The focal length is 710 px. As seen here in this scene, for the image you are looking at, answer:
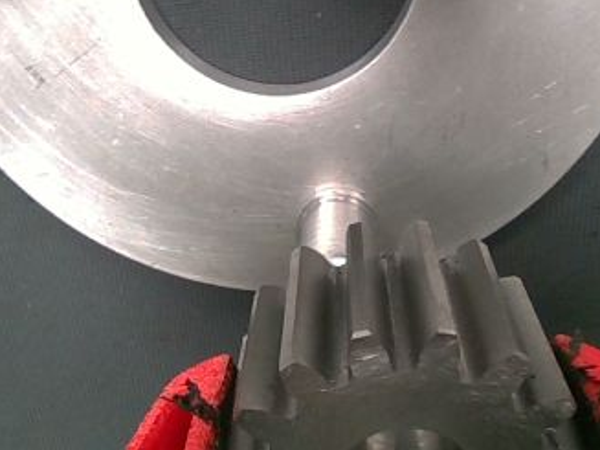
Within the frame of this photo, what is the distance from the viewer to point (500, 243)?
0.151 meters

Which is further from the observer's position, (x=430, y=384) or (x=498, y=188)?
(x=498, y=188)

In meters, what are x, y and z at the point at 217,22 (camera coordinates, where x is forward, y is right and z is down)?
(0.131, -0.015, -0.038)

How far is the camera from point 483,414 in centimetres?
7.6

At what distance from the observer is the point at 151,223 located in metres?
0.145

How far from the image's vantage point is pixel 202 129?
13.4cm

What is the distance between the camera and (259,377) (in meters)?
0.081

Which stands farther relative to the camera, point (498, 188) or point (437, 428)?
point (498, 188)

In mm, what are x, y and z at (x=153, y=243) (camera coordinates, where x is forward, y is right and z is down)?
(147, -30, 4)

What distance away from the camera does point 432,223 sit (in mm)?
140

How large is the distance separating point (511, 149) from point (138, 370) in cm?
10.2

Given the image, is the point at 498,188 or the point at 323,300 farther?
the point at 498,188

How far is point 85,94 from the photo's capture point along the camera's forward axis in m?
0.132

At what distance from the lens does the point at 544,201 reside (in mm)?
145

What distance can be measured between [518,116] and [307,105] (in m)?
0.039

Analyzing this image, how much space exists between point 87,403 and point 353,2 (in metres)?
0.118

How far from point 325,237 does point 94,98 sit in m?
0.051
